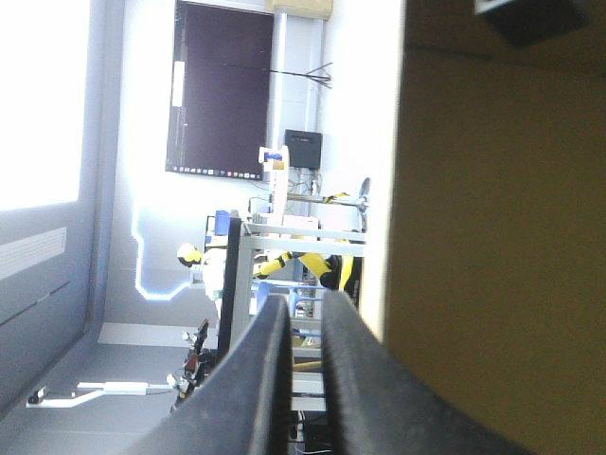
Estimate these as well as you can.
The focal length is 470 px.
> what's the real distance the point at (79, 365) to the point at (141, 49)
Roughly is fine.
309 cm
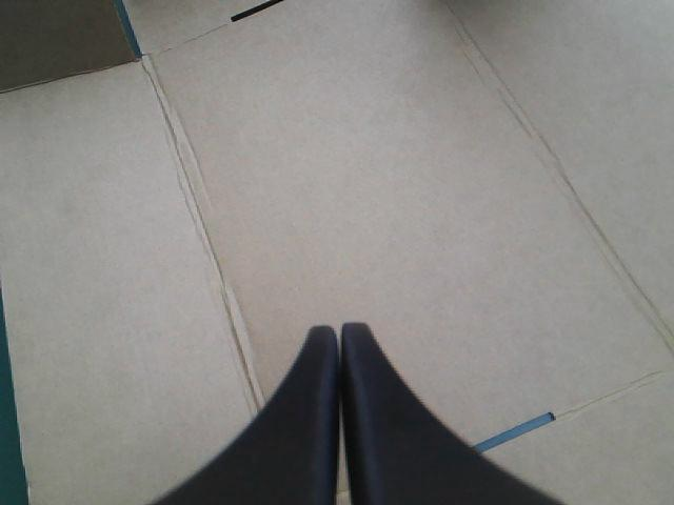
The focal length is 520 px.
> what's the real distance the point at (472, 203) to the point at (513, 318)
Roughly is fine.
8 cm
